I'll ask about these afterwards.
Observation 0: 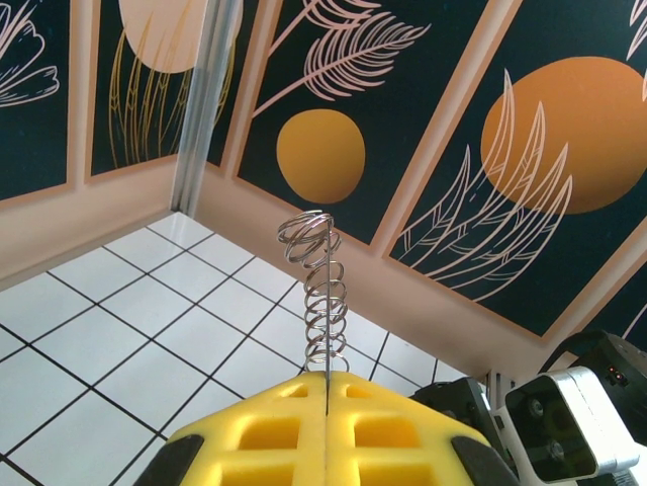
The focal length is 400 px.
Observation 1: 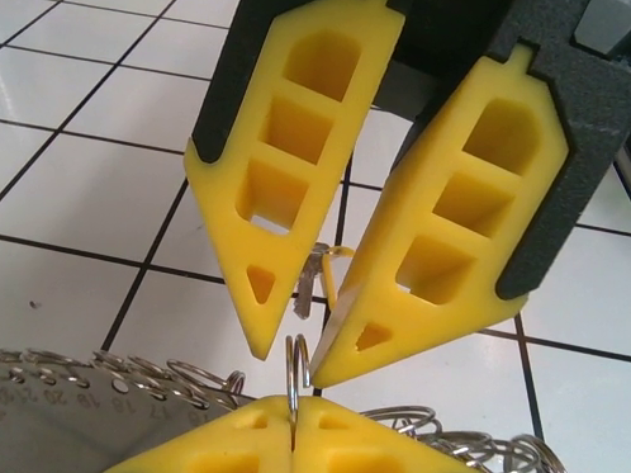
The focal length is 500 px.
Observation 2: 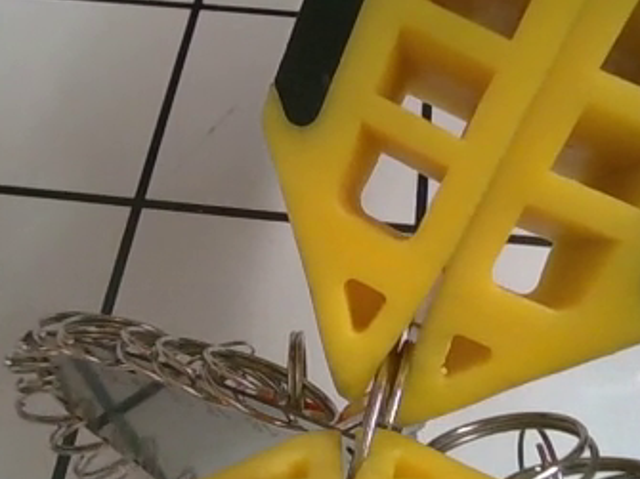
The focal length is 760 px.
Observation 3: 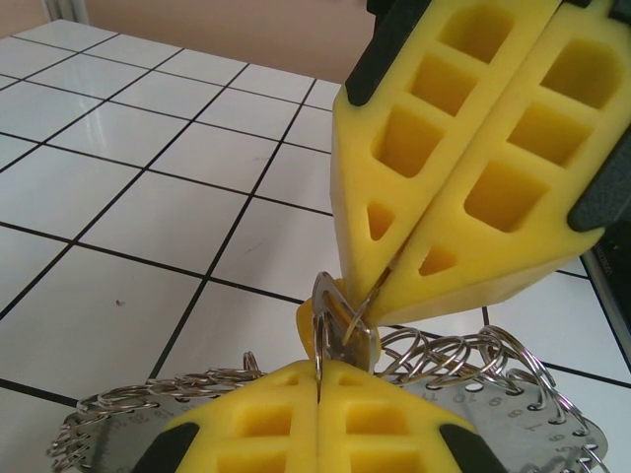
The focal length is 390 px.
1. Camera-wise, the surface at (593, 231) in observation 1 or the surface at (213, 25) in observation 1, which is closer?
surface at (593, 231) in observation 1
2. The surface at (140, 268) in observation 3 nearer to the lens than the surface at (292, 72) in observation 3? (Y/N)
Y
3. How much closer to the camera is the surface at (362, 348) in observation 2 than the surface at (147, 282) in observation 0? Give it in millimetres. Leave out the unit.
555
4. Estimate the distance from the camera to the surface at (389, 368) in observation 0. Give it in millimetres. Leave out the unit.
682
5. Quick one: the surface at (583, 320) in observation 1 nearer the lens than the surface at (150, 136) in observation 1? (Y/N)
Y
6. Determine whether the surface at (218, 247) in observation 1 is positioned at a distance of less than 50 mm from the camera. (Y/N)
N
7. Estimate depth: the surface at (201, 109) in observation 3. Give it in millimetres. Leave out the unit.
445
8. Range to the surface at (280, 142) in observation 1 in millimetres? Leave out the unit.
94
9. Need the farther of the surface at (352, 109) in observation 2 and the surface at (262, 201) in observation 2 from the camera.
surface at (262, 201) in observation 2
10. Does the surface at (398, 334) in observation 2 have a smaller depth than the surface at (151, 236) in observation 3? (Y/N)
Y
